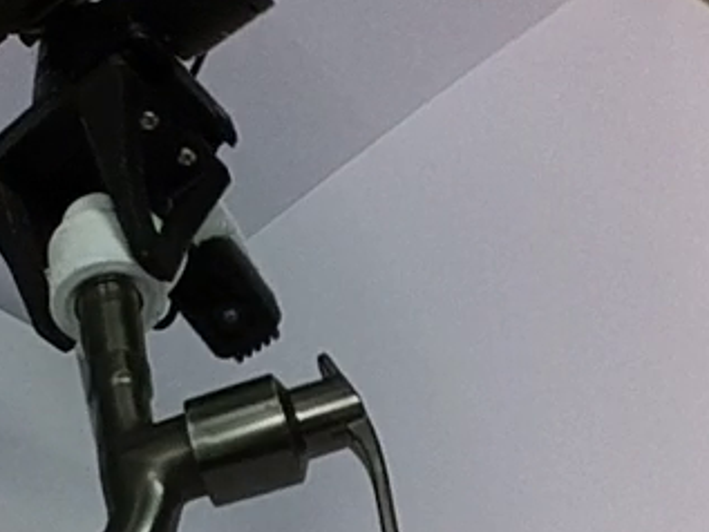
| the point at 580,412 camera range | 69cm |
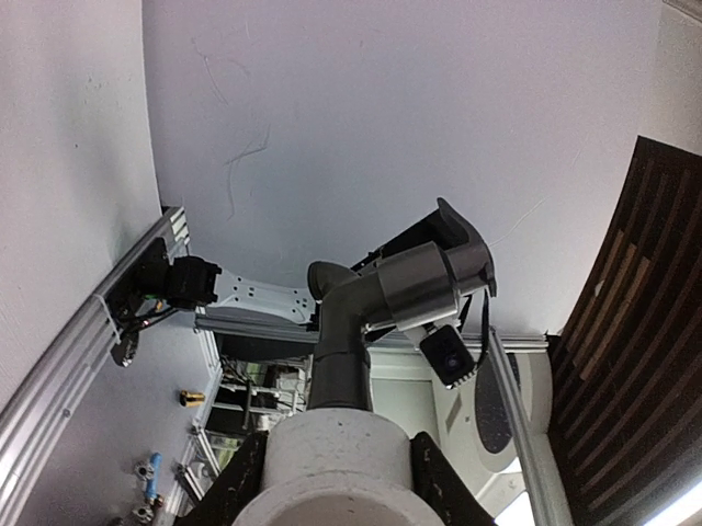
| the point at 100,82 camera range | 44cm |
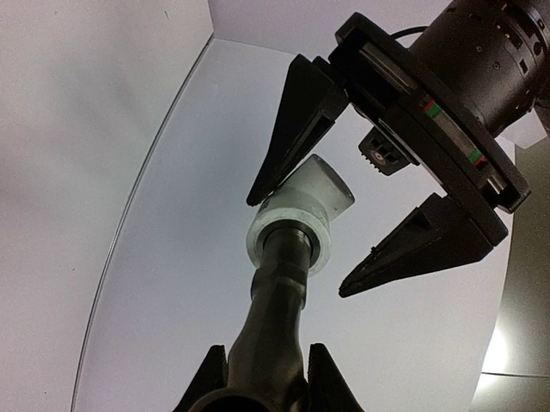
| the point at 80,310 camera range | 47cm |
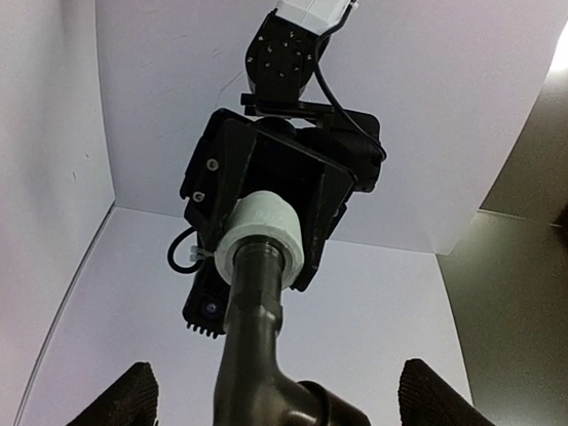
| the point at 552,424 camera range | 62cm |
